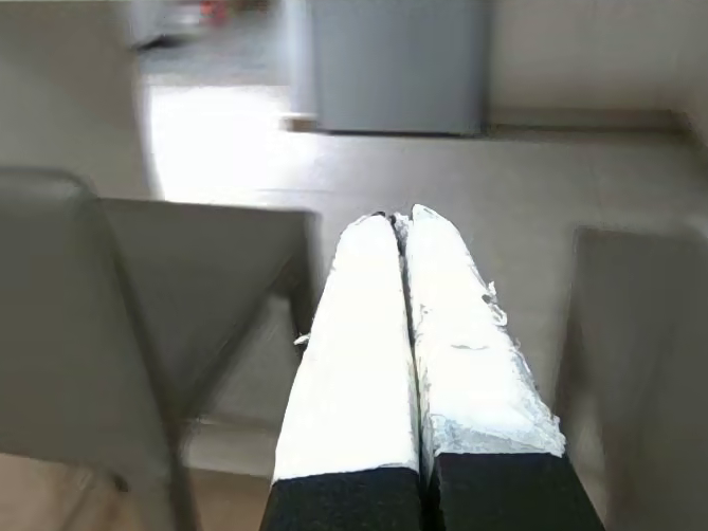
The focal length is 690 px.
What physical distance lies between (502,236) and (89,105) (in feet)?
3.736

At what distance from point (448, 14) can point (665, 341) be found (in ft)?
7.297

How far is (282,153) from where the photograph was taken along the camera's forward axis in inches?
100.73

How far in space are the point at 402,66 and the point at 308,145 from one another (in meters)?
0.453

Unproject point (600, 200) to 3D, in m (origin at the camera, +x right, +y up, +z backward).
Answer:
(0.742, 0.197, -2.091)

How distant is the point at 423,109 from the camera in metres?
2.574

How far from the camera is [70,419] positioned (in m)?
0.511

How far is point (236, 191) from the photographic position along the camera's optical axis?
2.280 meters

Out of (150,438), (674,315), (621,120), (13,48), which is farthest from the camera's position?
(621,120)

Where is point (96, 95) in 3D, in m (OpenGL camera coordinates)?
(-0.512, 0.338, -1.349)

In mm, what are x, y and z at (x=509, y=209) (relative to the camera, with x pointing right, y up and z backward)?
(464, 168, -2075)

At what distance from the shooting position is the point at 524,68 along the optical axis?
2.524 metres

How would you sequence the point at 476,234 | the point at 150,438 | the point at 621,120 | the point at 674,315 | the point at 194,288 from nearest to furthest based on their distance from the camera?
1. the point at 674,315
2. the point at 150,438
3. the point at 194,288
4. the point at 476,234
5. the point at 621,120

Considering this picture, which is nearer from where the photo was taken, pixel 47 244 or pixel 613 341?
pixel 47 244

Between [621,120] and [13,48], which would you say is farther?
[621,120]

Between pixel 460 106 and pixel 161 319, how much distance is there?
207.7 cm

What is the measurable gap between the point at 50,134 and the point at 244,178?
118.2 cm

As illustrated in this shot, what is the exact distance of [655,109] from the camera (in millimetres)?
2501

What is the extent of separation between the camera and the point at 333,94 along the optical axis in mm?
2607

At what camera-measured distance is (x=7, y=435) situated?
1.765ft

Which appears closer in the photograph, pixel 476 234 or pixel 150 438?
pixel 150 438

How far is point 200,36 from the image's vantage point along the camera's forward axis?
4.293m

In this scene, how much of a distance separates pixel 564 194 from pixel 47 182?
1.922 metres
